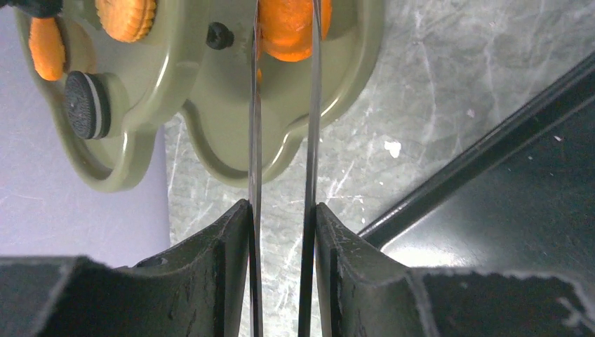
How far does the black sandwich cookie at pixel column 88, row 105 sit to either side of the jaws? A rough figure will do. left by 13 centimeters
How far to go forward till I'm level with the black sandwich cookie at pixel column 88, row 105? A rough figure will do. 7 centimeters
Is 20 centimeters more than the distance from the fingertips to the orange pastry at pixel column 280, row 35? yes
